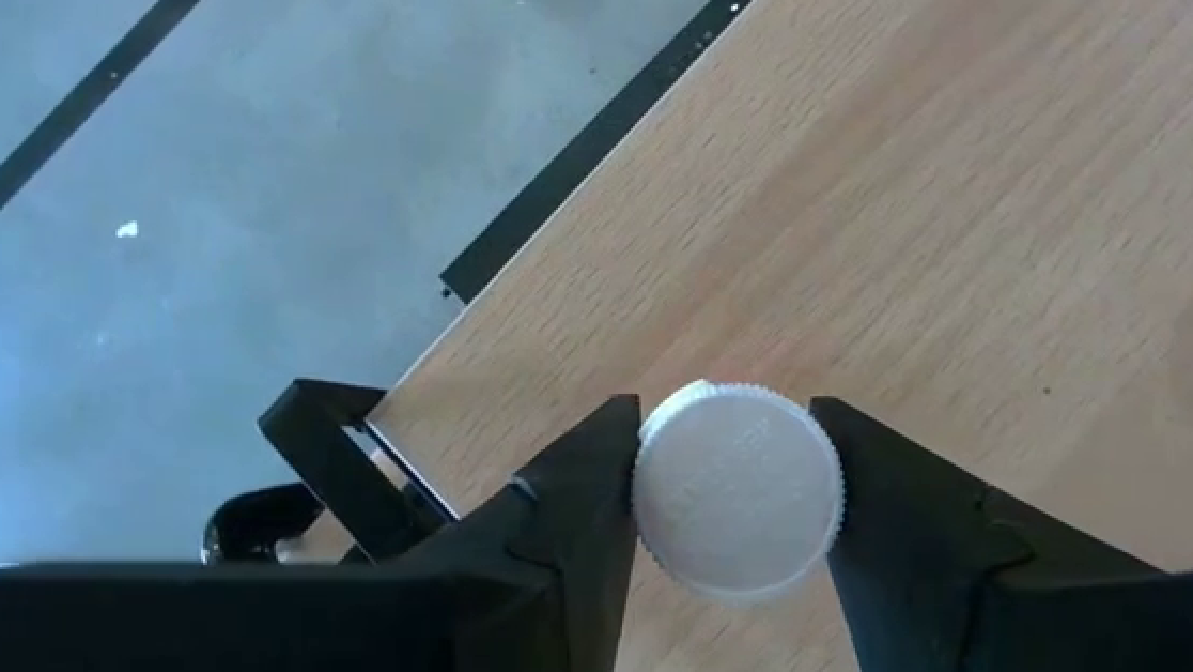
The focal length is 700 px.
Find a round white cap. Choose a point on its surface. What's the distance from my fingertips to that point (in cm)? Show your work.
Where the fingertips would meet: pixel (737, 431), depth ≈ 11.0 cm
Round white cap: pixel (738, 484), depth ≈ 8.5 cm
Ahead = object depth - fingertip depth = 8.5 - 11.0 = -2.5 cm
Right of the fingertips ≈ -0.2 cm
Down from the fingertips ≈ 0.2 cm
Distance = sqrt(ahead^2 + right^2 + down^2) = sqrt((-2.5)^2 + (-0.2)^2 + 0.2^2) = 2.5 cm
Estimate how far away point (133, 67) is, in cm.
134.3
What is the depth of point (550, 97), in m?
1.231
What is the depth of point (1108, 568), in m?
0.058
